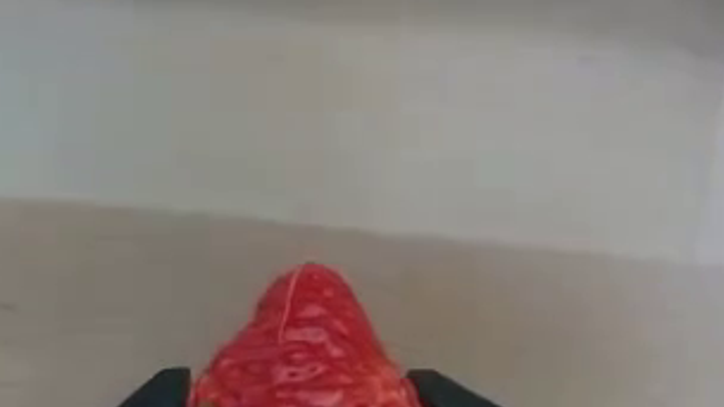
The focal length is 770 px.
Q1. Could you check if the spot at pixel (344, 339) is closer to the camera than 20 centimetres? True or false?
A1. true

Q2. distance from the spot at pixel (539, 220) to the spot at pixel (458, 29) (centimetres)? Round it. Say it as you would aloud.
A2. three centimetres

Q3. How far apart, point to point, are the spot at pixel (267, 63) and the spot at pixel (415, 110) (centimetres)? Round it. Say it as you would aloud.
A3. two centimetres

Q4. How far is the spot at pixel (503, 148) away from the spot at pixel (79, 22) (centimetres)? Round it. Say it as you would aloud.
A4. seven centimetres

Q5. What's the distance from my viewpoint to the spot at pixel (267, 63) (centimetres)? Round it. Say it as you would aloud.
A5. twelve centimetres

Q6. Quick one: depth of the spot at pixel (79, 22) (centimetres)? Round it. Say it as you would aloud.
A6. eleven centimetres

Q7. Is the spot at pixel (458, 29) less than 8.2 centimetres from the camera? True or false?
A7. false

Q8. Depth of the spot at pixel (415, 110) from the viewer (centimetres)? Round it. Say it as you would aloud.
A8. twelve centimetres

